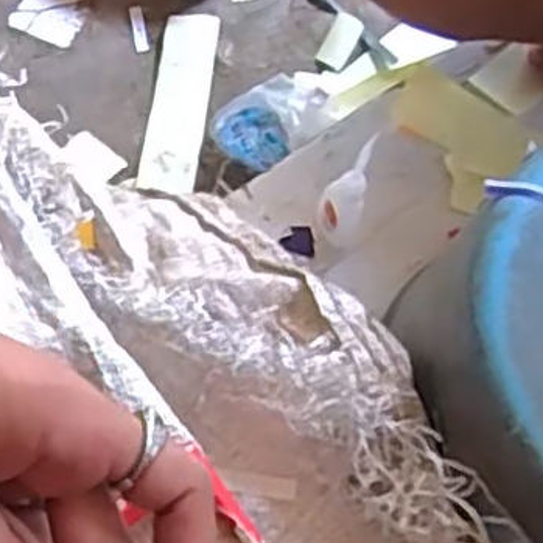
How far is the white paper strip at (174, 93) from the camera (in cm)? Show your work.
Opposite edges: (197, 12), (163, 193)
True size: about 14.9 cm
Apparent size = sqrt((197 - 163)^2 + (193 - 12)^2) = 184 px
Focal length: about 980 px
Distance from the camera = focal length * true size / apparent size = 980 * 14.9 / 184 = 79.4 cm
